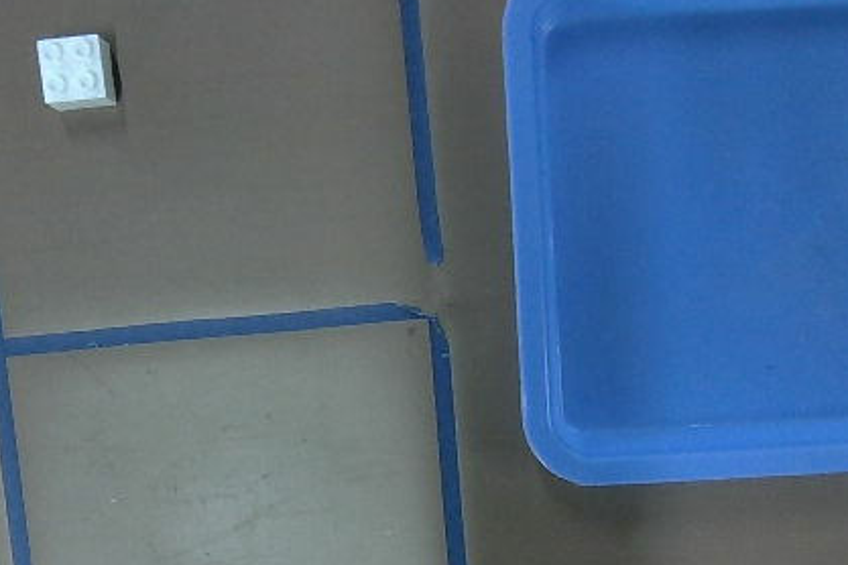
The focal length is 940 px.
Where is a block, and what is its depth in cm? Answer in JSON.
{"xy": [74, 59], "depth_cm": 47.9}
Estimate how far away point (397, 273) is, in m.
0.505
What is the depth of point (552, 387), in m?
0.499
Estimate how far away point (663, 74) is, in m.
0.493
